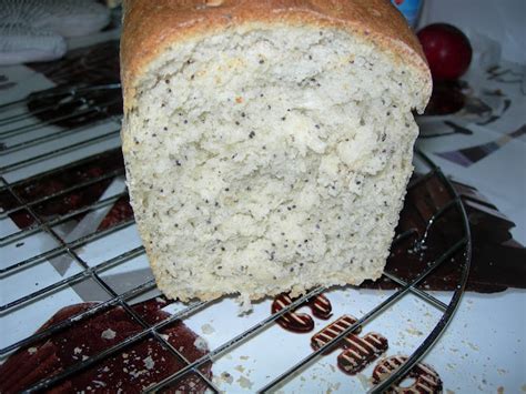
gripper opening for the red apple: 2.7 inches
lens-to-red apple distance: 38.6 inches
